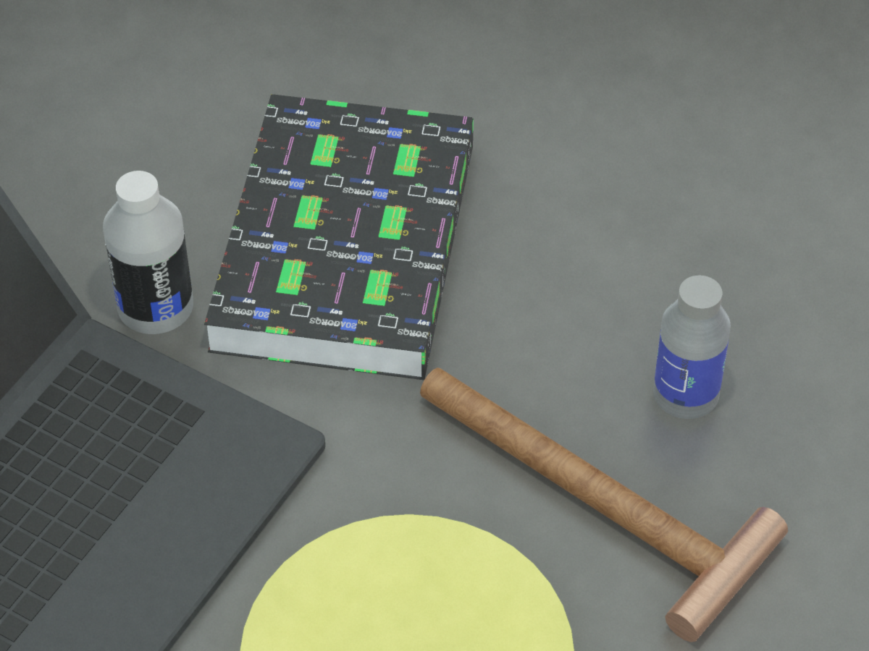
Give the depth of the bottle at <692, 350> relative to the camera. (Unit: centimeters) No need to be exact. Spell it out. One hundred fifty-six centimetres
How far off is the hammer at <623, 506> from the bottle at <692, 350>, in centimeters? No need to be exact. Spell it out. Twelve centimetres
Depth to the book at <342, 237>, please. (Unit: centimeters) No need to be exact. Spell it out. One hundred sixty-nine centimetres
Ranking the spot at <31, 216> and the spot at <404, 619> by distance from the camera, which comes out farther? The spot at <31, 216>
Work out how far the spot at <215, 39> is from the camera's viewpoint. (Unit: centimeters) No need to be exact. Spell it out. One hundred eighty-seven centimetres
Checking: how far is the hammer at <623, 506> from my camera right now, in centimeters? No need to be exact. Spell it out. One hundred fifty-five centimetres
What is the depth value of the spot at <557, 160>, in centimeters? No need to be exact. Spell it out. One hundred seventy-nine centimetres
